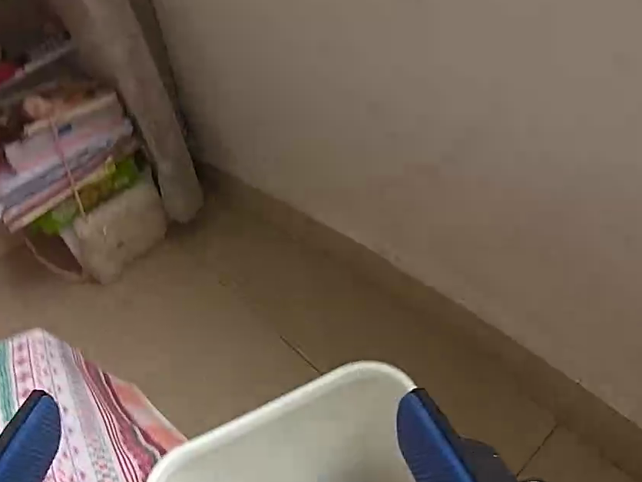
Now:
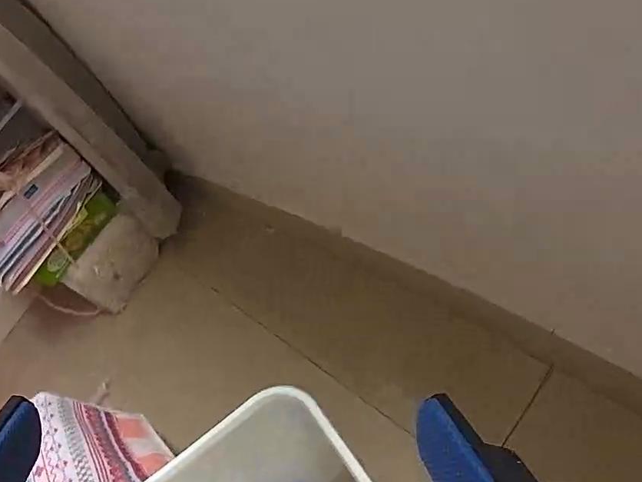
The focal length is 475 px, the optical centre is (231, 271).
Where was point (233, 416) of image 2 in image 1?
[314, 386]
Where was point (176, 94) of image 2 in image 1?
[264, 77]
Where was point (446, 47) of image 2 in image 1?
[596, 98]
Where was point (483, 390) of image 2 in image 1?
[494, 432]
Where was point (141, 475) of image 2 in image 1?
[153, 442]
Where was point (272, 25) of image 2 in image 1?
[431, 33]
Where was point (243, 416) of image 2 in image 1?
[324, 388]
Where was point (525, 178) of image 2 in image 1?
[615, 228]
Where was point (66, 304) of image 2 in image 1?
[53, 260]
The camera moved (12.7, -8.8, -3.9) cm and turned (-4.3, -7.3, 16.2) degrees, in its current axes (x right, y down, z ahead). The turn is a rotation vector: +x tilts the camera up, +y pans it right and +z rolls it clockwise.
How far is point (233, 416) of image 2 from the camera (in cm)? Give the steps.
In image 1: (314, 386)
Lens distortion: small
With the camera's turn undone = (314, 386) rotated by (4.3, 7.3, -16.2) degrees = (401, 316)
Shift in x = 401 - 233 = 168 px
Pixels from centre = 401 - 231 = 170 px
Depth = (focal length * move right - pixels from centre * move ahead) / shift = (475 * 12.7 - 170 * (-3.9)) / 168 = (6032.5 - (-663)) / 168 = 6695.5 / 168 = 39.9 cm
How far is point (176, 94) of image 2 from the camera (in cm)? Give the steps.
In image 1: (264, 77)
Lens distortion: too large to triangulate
Estimated depth ≈ 68.9 cm
